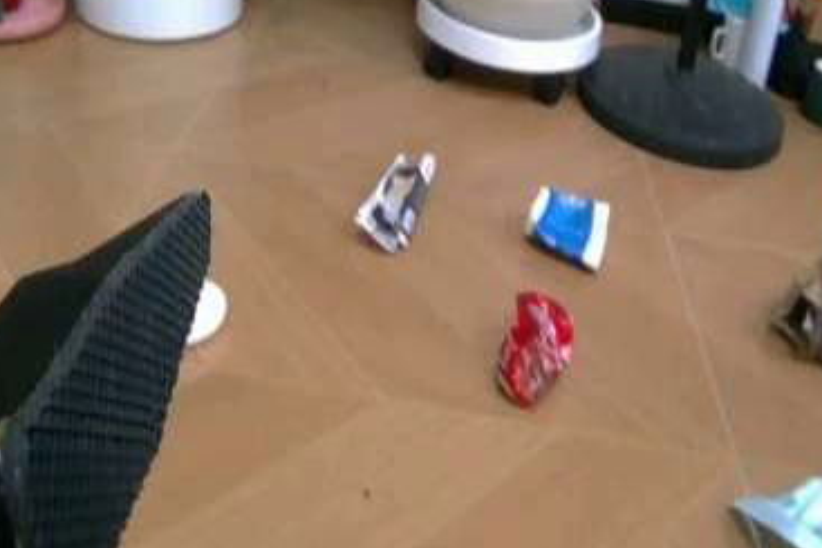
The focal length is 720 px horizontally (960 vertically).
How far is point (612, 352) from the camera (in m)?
0.93
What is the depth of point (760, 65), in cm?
161.9
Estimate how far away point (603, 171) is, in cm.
127.6
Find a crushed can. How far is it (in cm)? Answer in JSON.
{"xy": [536, 347], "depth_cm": 83.6}
